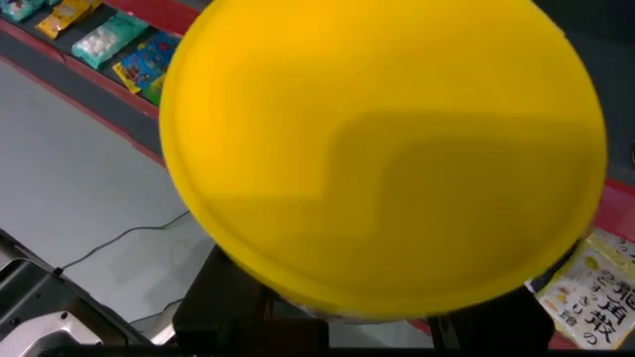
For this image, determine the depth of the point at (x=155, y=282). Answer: Roughly 1.186 metres.
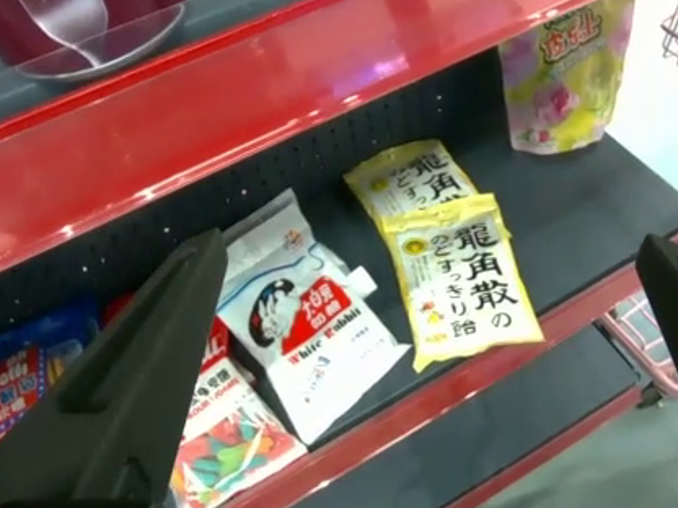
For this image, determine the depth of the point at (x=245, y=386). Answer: Roughly 0.524 metres.
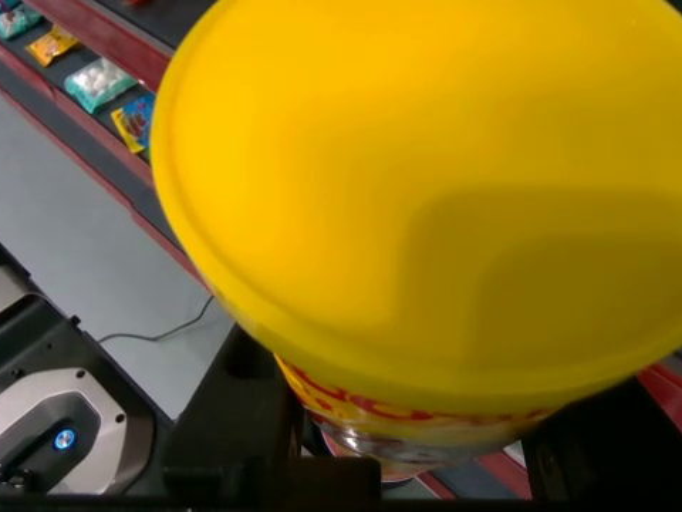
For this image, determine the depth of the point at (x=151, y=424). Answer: Roughly 0.396 metres.
